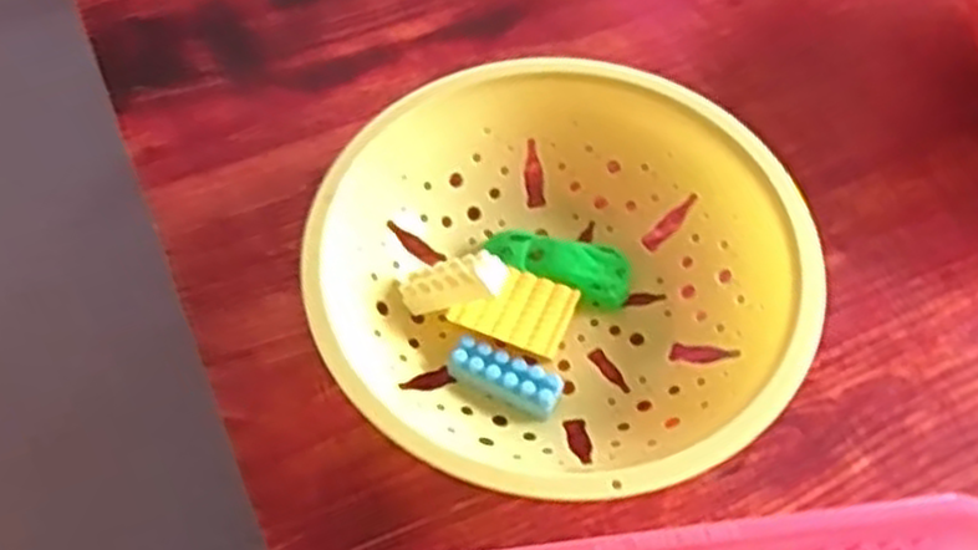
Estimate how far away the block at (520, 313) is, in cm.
50.7
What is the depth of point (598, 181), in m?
0.468
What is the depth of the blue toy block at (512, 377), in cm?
48.9
